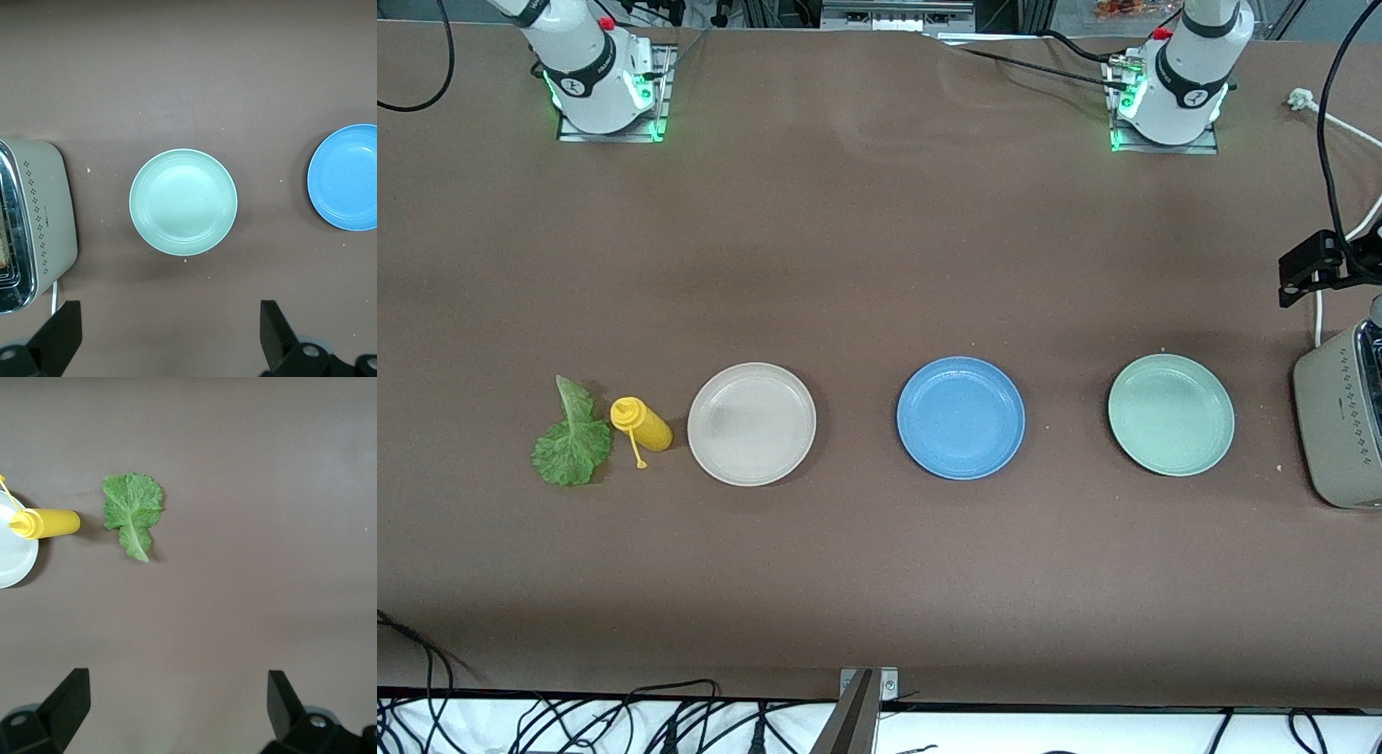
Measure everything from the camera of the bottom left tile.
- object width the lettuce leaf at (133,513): 10.5 cm
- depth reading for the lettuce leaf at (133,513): 56.5 cm
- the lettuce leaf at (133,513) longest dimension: 15.8 cm
